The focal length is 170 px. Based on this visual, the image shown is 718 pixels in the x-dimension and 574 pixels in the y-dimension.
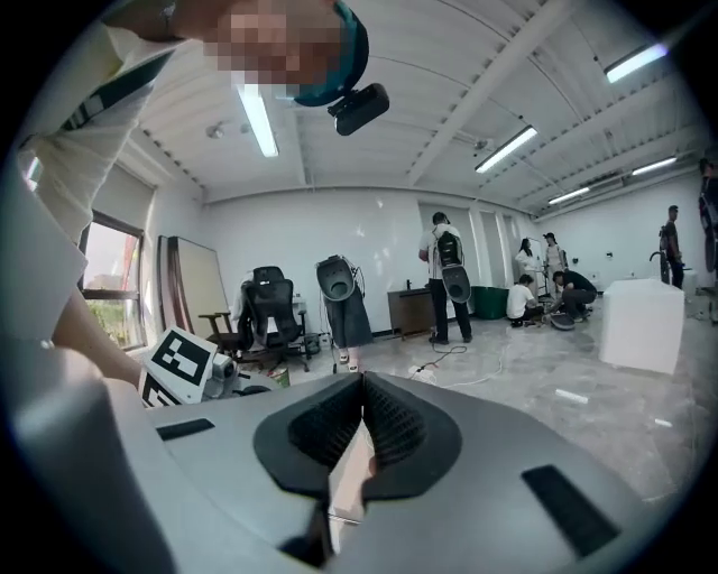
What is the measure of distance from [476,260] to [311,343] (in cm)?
400.1

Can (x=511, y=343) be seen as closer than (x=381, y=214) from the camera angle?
Yes

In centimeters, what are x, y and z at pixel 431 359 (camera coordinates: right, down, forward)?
(77.1, 80.5, 170.3)

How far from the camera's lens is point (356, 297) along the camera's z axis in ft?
5.189

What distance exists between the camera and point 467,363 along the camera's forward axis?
143.2 centimetres

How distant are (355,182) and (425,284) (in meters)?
2.356

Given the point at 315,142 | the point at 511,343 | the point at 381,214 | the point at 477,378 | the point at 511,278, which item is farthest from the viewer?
the point at 511,278

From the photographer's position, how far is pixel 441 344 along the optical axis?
2.104 m

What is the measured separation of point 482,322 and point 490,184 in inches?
127.13

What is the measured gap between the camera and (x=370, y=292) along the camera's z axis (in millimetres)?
2918

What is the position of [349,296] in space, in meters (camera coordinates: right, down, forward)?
(-0.110, 0.094, 1.557)

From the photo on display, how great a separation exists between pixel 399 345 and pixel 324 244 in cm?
201.1

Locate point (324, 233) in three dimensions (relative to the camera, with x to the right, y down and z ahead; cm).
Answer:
(-63.0, -90.9, 280.8)

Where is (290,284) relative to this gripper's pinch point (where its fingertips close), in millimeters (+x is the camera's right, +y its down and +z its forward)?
(-758, -76, 1628)

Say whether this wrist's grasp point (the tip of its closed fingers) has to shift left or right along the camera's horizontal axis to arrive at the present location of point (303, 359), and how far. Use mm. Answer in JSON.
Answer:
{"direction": "left", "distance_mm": 787}

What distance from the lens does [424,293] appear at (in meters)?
2.661

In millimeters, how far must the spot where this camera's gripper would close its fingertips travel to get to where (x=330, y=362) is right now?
2150

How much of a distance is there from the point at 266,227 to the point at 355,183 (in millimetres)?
1780

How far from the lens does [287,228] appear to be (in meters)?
2.682

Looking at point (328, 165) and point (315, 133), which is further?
point (328, 165)

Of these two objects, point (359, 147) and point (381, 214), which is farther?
point (381, 214)

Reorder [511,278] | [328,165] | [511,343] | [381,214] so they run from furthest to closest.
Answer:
[511,278], [381,214], [328,165], [511,343]

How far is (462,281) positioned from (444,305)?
0.421 m

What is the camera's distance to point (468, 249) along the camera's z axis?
3.565m

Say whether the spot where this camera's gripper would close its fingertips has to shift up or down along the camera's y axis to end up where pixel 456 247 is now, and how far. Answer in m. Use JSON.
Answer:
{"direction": "up", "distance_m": 0.525}

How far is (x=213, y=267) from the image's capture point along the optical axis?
7.539 feet

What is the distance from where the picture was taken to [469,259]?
140.04 inches
